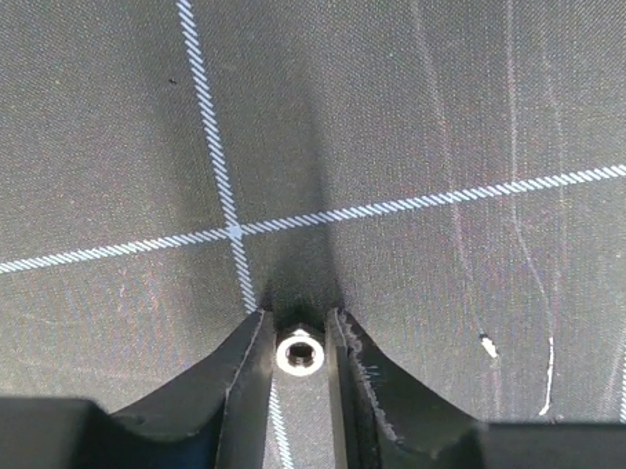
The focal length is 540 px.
Does the spot at [79, 15] appear deeper in the image than the single nut at [301, 353]? (Y/N) N
distance from the single nut at [301, 353] to the spot at [163, 46], in centimetres? A rough figure will do. Spell it out. nine centimetres
If you stretched a string from the spot at [463, 362] straight to the spot at [79, 15], how long would it be, in centimetres? A rough figure will do. Spell it out. thirteen centimetres
How far is it from the spot at [47, 61] over to the spot at [594, 109], in centimetres? A rough figure will do. Spell it out. thirteen centimetres
Which one is farther, camera-wise: the spot at [463, 362] or the spot at [582, 20]? the spot at [463, 362]
